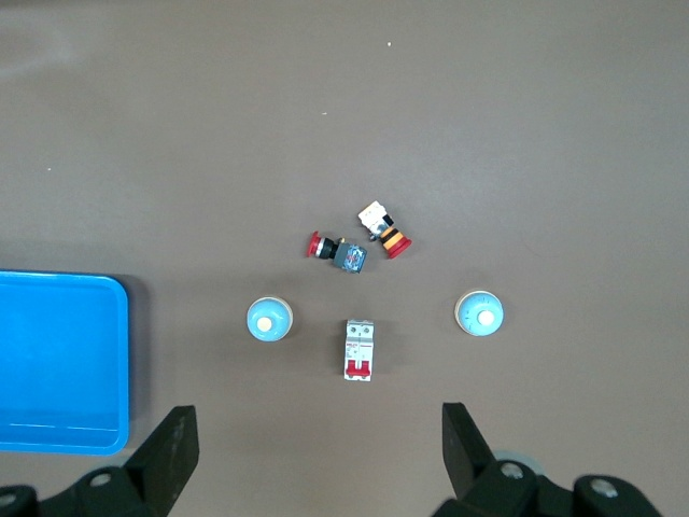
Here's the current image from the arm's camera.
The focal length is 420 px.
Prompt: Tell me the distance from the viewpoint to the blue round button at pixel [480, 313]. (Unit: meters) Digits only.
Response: 0.550

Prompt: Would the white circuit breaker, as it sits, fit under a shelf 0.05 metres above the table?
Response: no

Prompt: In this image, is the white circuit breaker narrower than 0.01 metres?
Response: no

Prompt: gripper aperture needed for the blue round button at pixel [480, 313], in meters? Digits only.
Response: 0.060

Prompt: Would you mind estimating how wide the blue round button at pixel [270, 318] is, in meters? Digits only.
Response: 0.061

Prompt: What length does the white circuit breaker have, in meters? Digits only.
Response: 0.078

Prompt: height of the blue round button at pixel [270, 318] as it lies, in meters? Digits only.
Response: 0.045

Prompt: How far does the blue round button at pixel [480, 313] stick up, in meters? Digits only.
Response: 0.044

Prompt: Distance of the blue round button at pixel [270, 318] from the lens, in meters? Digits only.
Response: 0.559

